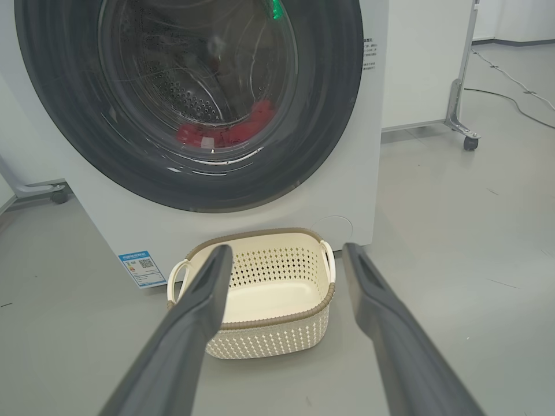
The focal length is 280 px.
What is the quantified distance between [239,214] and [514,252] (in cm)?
64.8

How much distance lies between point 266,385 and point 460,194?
0.782 meters

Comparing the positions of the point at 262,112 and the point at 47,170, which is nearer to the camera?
the point at 262,112

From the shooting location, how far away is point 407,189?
91.5 centimetres

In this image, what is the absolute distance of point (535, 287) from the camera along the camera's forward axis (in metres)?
0.552

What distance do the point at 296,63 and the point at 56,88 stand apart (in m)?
0.349

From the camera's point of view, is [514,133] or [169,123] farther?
[514,133]

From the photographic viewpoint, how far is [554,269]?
581 mm

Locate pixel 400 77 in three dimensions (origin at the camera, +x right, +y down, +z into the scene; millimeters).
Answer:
(455, -480, 1048)

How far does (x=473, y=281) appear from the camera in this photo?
1.927 feet

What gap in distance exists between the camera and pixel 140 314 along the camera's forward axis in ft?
2.072

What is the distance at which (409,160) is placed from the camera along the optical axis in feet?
3.515

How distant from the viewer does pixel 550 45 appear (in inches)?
98.25

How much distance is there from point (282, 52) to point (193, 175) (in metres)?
0.248

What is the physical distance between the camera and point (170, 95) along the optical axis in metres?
0.515

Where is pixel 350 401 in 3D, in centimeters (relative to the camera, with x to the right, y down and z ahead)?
(11.7, 30.9, 42.6)

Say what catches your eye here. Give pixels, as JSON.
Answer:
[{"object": "floor cable", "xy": [554, 108]}]
